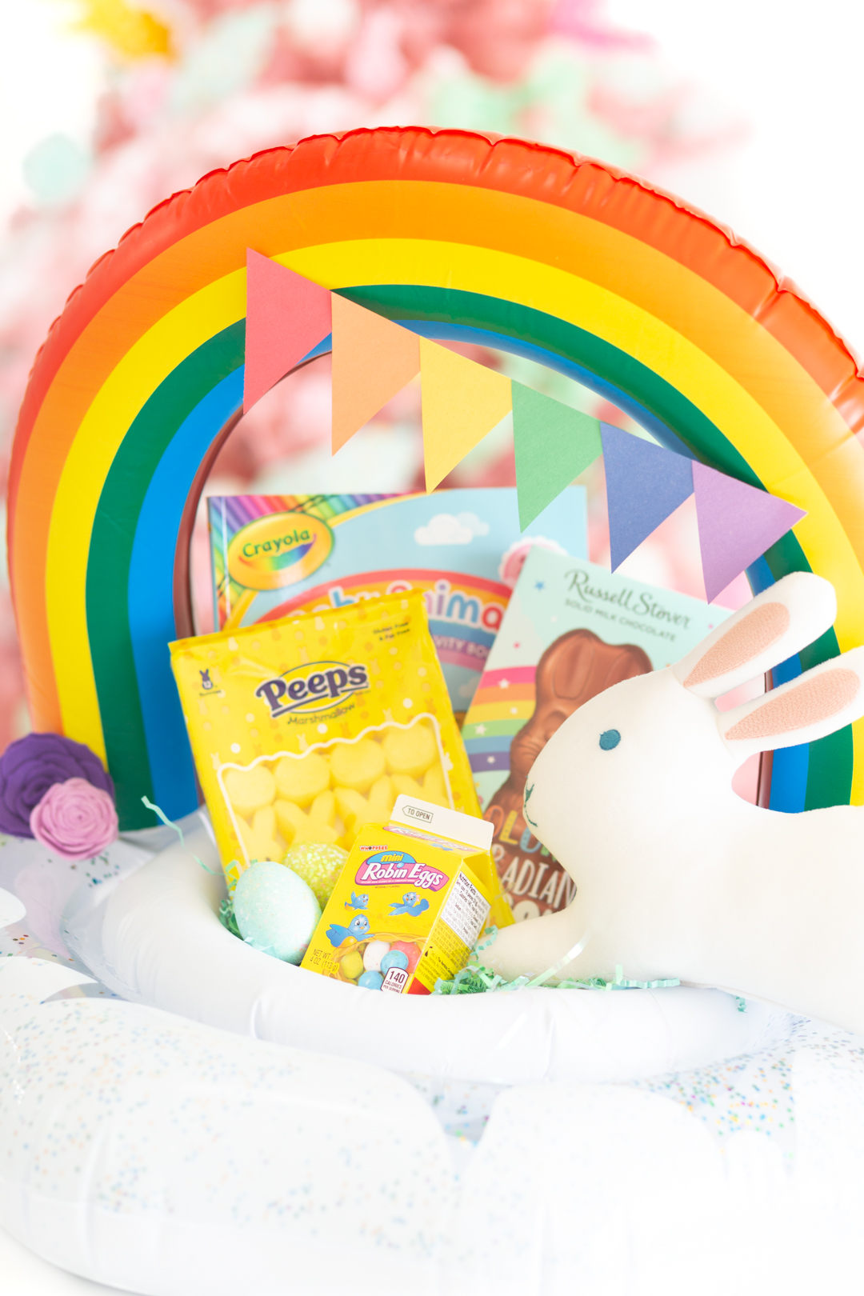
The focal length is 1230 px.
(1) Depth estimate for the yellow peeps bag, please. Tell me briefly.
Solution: Somewhere near 630mm.
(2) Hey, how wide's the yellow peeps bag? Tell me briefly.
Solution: Best guess: 132mm.
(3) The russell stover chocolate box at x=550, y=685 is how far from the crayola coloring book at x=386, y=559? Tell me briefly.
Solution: They're about 119mm apart.
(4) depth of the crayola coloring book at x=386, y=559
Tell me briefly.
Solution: It's roughly 693mm from the lens.
